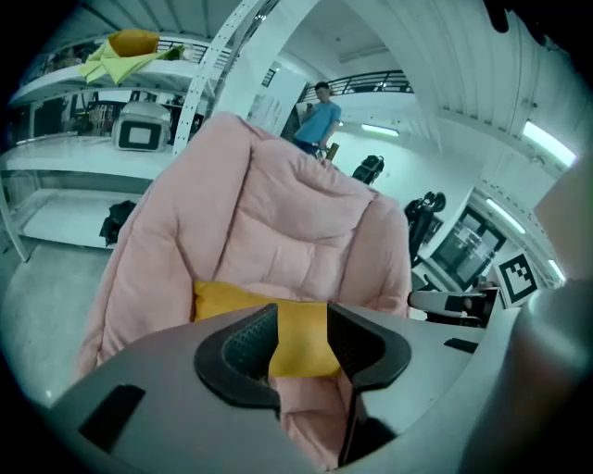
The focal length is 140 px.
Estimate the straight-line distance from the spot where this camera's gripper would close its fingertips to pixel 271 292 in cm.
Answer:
27.4

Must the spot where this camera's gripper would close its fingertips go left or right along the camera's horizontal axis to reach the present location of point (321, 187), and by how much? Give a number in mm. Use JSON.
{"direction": "right", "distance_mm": 42}

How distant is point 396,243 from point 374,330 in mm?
370

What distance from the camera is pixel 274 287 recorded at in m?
0.36

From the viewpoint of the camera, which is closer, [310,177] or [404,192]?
[310,177]

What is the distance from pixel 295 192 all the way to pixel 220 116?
257 millimetres

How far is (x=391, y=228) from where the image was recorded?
0.37 m

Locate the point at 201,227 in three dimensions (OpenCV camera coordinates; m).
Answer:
(-0.185, -0.018, 0.228)

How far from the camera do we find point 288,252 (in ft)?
1.19

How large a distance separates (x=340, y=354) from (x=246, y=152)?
37.9cm

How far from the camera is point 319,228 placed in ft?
1.19

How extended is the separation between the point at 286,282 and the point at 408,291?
325 mm

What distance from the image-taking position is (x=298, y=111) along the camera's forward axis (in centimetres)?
221.9

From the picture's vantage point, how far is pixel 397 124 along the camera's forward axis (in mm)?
2451

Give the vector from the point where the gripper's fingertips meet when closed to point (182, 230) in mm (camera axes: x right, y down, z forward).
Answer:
(-212, -64, 88)

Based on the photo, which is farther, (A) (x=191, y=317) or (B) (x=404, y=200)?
(B) (x=404, y=200)

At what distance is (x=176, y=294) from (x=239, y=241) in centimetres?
17.0

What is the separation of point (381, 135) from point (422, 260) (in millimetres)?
3603

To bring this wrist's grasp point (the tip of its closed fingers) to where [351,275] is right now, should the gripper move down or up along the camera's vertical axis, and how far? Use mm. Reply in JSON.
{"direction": "down", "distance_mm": 57}

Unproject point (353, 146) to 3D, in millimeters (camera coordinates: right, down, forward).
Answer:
(1543, -2670, 3579)

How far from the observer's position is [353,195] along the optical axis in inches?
14.49

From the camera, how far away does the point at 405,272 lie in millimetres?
317

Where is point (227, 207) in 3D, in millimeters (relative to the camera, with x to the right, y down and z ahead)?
(-158, -63, 277)

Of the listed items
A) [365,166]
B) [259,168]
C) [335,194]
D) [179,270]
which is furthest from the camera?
[365,166]

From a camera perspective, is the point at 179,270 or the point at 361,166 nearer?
the point at 179,270

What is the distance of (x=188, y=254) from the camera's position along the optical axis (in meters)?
0.22

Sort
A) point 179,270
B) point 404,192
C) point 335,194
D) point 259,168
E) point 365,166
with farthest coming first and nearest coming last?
point 404,192
point 365,166
point 335,194
point 259,168
point 179,270
